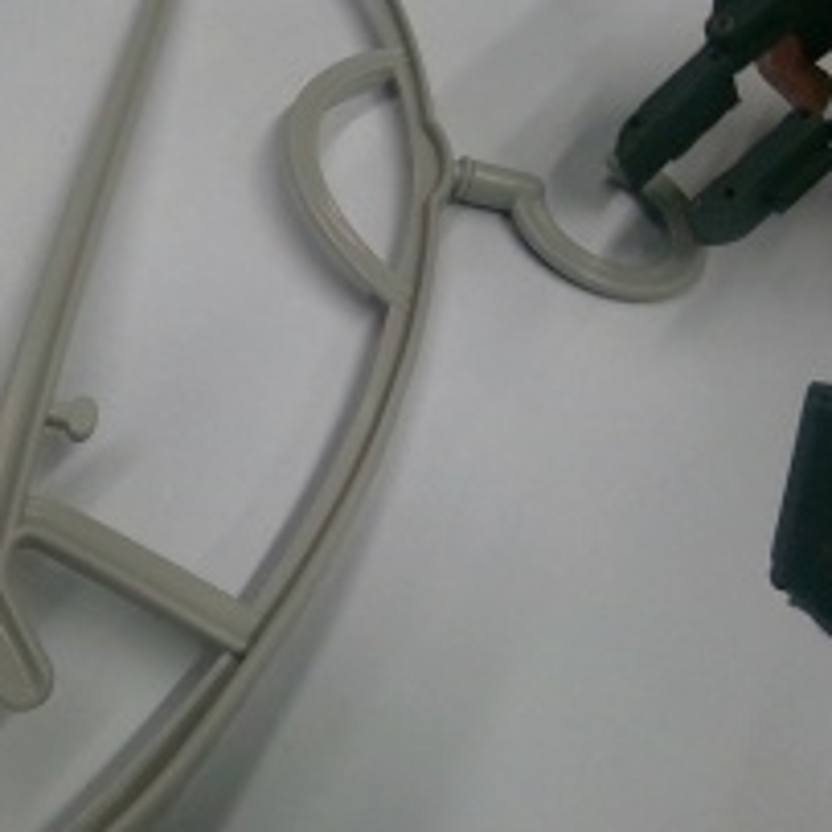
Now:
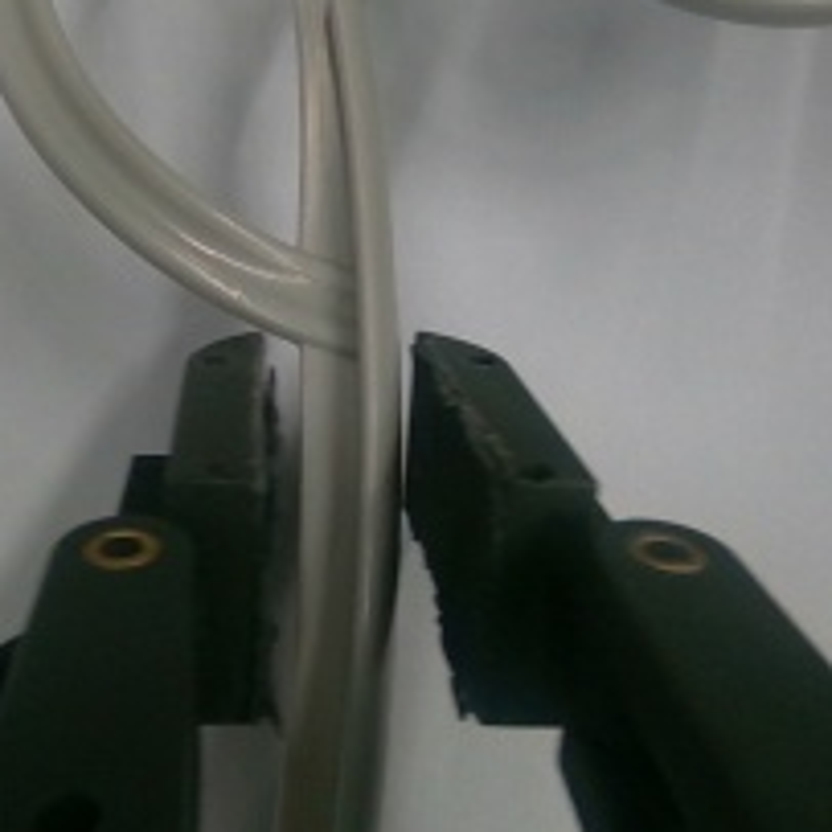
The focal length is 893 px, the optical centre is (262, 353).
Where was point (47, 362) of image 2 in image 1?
[256, 284]
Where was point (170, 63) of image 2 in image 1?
[344, 185]
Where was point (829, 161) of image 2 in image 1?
[696, 312]
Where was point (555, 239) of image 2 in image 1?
[527, 305]
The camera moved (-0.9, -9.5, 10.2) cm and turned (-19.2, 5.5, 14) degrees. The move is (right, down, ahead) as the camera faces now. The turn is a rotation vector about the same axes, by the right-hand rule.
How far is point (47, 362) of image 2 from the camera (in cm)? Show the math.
Match in image 1: (256, 284)
Lens distortion: small
Without the rotation = (256, 284) rotated by (19.2, -5.5, -14) degrees = (109, -21)
Shift in y = -21 - 362 = -383 px
Pixels from centre = -21 - 353 = -374 px
Depth = (focal length × move down - pixels from centre × move ahead) / shift = (893 × (-9.5) - (-374) × 10.2) / (-383) = (-8483.5 - (-3814.8)) / (-383) = -4668.7 / (-383) = 12.2 cm
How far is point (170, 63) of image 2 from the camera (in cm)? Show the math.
Match in image 1: (344, 185)
Lens distortion: small
Without the rotation = (344, 185) rotated by (19.2, -5.5, -14) degrees = (175, -162)
Shift in y = -162 - 63 = -225 px
Pixels from centre = -162 - 353 = -515 px
Depth = (focal length × move down - pixels from centre × move ahead) / shift = (893 × (-9.5) - (-515) × 10.2) / (-225) = (-8483.5 - (-5253)) / (-225) = -3230.5 / (-225) = 14.4 cm
